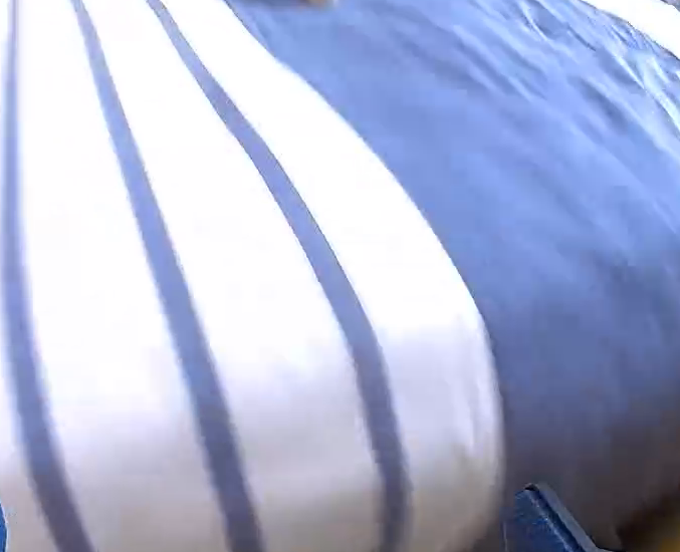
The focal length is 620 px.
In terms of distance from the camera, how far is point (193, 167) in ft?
0.821

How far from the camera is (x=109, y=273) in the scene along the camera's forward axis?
0.659ft

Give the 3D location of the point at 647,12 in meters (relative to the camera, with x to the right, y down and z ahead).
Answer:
(0.384, -0.325, 0.648)

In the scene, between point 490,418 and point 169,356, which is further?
point 490,418

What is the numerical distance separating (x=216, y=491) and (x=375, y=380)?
61 millimetres

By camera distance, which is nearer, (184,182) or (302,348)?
(302,348)

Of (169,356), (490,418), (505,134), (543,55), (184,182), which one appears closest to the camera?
(169,356)

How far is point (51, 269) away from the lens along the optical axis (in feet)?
0.654

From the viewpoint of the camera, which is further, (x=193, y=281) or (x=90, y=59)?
(x=90, y=59)

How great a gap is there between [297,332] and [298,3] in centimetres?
31.9

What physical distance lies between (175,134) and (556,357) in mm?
189

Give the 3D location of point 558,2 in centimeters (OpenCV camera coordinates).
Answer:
(23.5, -28.6, 57.9)

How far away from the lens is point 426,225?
24.0 cm

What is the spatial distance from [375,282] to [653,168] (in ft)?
0.656

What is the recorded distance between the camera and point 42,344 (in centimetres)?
17.7

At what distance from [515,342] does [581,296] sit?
4.1cm

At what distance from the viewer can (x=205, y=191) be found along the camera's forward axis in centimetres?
23.9

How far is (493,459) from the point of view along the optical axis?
0.218m

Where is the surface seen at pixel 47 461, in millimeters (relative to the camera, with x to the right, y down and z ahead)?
(-84, 53, 160)

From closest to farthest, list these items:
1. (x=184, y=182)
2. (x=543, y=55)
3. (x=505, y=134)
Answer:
(x=184, y=182)
(x=505, y=134)
(x=543, y=55)

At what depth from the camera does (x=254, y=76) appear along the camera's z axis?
32.2 cm

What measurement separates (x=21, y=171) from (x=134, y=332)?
111 mm

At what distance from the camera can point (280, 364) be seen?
19.1 cm
